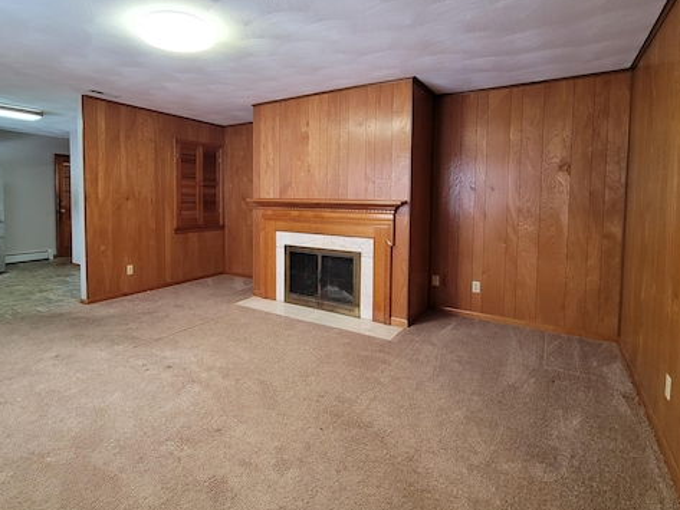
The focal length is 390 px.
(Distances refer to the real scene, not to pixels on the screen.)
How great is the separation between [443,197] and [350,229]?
40.7 inches

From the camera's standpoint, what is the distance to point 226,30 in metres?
2.31

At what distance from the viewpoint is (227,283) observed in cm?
531

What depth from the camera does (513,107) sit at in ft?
12.1

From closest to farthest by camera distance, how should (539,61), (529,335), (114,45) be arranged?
(114,45)
(539,61)
(529,335)

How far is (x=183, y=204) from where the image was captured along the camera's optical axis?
5147 mm

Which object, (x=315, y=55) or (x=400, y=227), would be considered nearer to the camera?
(x=315, y=55)

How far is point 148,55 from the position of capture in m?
2.68

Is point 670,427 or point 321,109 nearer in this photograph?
point 670,427

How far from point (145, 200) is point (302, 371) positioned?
3262mm

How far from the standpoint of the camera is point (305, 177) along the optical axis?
411cm

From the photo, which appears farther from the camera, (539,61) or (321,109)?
(321,109)

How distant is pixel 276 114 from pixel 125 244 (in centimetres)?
241

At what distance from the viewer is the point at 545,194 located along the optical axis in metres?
3.69

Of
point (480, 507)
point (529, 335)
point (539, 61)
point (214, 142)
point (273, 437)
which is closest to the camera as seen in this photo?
point (480, 507)

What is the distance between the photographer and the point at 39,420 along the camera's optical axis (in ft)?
6.44

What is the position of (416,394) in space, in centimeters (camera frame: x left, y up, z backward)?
(-44, -84, -251)

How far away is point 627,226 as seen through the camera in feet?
10.8

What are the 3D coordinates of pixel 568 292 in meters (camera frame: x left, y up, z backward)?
(-2.00, -0.31, -3.72)

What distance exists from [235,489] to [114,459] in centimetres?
60

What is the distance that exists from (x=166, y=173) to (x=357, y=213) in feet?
9.05

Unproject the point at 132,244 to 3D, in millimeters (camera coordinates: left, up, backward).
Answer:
(2580, 133, -4520)

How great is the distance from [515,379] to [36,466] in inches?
107
